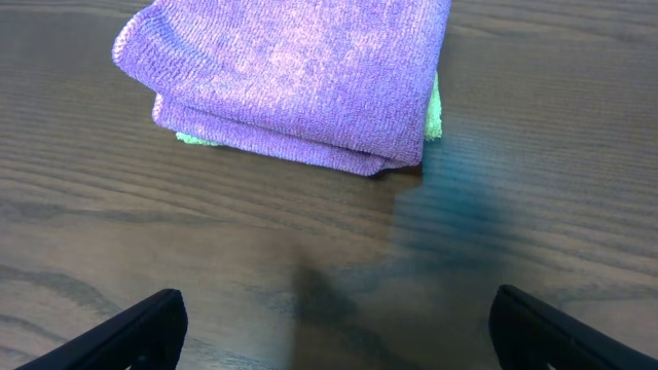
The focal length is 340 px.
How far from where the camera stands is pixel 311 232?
19.2 cm

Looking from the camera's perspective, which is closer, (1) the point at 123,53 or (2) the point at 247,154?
(1) the point at 123,53

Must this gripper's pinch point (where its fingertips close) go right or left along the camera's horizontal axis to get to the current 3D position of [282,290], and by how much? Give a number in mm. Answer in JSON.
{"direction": "left", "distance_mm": 25}

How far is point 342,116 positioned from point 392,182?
67mm

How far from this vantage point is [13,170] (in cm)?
23.7

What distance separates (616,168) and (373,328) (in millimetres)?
169

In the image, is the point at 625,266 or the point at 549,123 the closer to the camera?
the point at 625,266

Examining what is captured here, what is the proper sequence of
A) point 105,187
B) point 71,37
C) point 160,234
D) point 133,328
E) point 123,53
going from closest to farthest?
point 133,328 < point 123,53 < point 160,234 < point 105,187 < point 71,37

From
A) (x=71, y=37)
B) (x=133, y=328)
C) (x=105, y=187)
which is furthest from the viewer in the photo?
(x=71, y=37)

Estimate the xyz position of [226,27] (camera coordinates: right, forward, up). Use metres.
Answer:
(-0.050, 0.160, 0.077)

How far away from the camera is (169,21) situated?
16.1cm

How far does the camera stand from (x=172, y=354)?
9.3 cm

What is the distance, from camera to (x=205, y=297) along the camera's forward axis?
18.1 centimetres

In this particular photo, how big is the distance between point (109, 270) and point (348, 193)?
147 millimetres

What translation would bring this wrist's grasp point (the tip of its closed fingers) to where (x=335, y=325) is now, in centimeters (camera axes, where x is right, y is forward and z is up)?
(0.4, 7.2, -3.7)

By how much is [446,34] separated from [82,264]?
0.969ft

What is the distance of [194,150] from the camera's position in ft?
0.750

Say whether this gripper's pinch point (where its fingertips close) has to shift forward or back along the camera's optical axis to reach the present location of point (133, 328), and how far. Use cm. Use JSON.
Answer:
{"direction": "back", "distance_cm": 1.9}

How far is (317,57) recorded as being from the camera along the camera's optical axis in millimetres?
150

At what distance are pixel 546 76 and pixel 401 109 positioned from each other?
5.77 inches

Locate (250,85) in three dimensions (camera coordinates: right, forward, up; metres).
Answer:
(-0.037, 0.154, 0.046)

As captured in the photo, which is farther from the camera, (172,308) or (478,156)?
(478,156)

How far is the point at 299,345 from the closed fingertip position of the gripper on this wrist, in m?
0.085

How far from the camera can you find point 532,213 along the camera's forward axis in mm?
185

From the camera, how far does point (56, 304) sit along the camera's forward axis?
18.7 centimetres

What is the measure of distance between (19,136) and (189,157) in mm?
146

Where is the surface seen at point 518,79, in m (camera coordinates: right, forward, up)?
(0.130, 0.230, 0.074)
